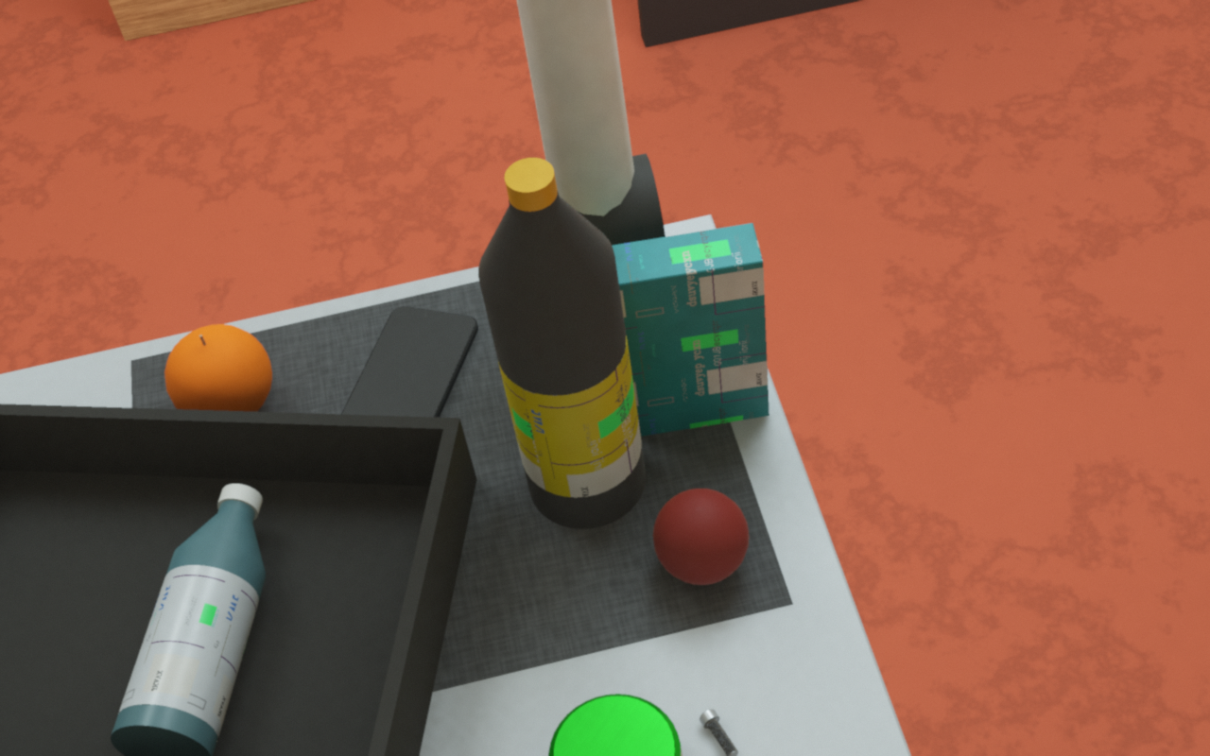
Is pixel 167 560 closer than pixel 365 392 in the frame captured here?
Yes

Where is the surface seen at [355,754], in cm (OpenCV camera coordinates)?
(-16.6, 25.1, 106.3)

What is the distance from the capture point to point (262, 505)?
1.204 meters

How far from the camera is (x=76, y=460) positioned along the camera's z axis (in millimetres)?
1230

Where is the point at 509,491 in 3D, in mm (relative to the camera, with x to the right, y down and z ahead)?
(-72, 85, 1192)

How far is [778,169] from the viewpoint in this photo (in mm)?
2405

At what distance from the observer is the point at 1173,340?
2.118 m

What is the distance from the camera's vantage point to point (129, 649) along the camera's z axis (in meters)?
1.134

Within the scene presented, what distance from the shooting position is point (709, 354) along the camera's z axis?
3.770ft

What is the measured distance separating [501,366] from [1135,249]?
4.702 feet

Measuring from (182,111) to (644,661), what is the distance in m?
1.827

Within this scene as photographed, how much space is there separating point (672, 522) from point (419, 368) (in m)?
0.287

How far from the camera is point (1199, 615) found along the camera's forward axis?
1.855m

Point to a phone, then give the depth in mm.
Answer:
(413, 364), 1272 mm

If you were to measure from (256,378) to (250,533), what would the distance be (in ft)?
0.467

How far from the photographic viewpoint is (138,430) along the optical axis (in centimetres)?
118.8

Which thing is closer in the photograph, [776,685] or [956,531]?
[776,685]

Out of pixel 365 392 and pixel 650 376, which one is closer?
pixel 650 376

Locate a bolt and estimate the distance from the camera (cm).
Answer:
(717, 731), 104.0 cm
